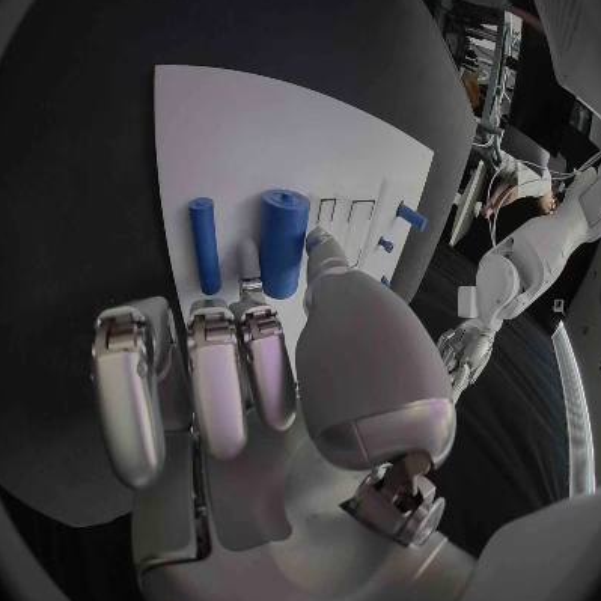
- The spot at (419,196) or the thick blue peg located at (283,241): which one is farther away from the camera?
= spot at (419,196)
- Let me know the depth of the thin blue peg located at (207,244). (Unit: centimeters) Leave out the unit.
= 11.1
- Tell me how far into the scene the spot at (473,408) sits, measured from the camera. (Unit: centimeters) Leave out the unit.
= 80.9
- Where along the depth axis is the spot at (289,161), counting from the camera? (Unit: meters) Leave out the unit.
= 0.134
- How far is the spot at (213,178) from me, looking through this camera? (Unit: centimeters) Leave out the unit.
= 10.7
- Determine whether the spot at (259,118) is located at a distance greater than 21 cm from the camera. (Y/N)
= N
